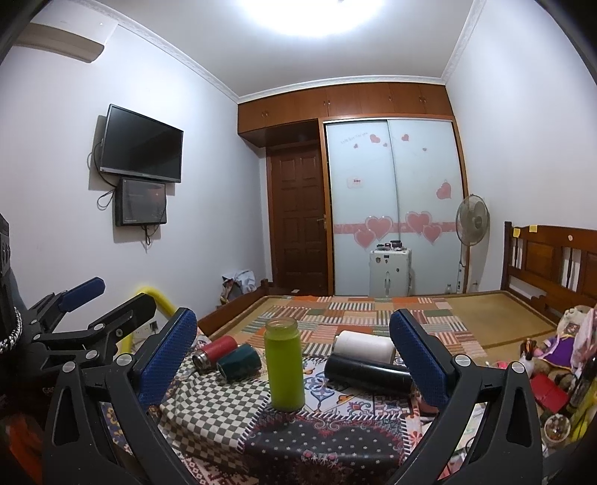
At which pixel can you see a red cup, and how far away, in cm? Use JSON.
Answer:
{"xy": [215, 353], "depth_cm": 50.4}

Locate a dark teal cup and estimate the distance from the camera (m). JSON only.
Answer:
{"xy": [239, 362], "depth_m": 0.456}

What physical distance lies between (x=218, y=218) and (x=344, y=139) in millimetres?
1568

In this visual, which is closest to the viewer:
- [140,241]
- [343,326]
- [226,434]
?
[226,434]

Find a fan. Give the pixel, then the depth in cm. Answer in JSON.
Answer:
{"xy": [472, 220], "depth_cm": 145.7}

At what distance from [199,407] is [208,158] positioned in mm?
2141

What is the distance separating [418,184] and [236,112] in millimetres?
2294

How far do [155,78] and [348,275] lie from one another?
261.1 cm

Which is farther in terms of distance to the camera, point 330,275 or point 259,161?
point 259,161

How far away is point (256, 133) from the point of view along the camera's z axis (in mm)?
2603

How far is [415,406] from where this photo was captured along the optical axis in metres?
0.307

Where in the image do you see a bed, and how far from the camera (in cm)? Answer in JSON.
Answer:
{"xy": [436, 321], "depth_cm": 100.7}

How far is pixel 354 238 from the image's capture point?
2.330 m

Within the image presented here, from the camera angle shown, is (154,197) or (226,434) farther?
(154,197)

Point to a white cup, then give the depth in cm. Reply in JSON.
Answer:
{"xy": [364, 345], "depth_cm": 45.6}

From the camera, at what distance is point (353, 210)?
2303mm

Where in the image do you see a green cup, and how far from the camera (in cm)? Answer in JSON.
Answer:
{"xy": [284, 364], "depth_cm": 34.2}

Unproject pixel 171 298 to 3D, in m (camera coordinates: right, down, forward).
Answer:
(-0.915, 0.386, 1.553)

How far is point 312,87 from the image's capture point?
2.194m

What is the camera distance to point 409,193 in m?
2.086

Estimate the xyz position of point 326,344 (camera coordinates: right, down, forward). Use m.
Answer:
(0.153, 0.430, 0.953)

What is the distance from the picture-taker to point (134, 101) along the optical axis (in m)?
1.090

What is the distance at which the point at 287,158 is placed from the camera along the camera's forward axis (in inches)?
121.15
